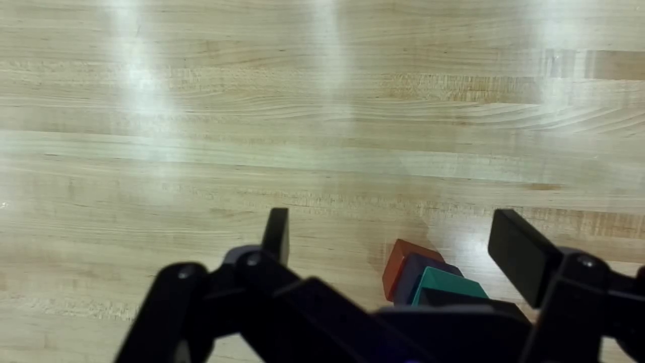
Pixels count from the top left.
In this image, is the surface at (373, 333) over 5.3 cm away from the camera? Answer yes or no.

yes

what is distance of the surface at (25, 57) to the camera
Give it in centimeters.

approximately 41.1 cm

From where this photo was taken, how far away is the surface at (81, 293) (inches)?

approximately 18.6 in

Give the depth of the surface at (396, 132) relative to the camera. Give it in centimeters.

approximately 38.8 cm

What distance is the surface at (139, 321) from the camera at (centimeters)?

approximately 8.7 cm

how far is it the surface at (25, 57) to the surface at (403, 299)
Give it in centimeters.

approximately 47.6 cm

